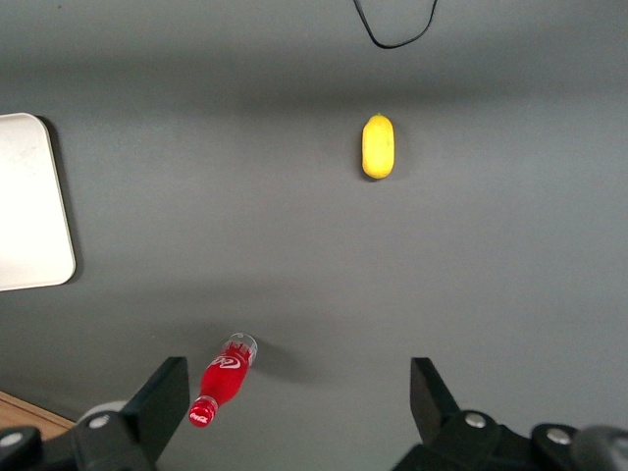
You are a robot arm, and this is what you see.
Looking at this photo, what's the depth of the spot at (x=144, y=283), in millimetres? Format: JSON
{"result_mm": 600}
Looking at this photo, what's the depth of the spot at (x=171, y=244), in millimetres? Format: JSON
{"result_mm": 588}
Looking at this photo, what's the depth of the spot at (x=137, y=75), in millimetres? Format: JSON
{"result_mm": 555}
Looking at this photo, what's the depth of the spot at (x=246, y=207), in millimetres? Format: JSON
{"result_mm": 578}
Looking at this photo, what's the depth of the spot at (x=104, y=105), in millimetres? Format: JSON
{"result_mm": 563}
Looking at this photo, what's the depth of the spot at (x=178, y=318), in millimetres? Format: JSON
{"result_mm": 608}
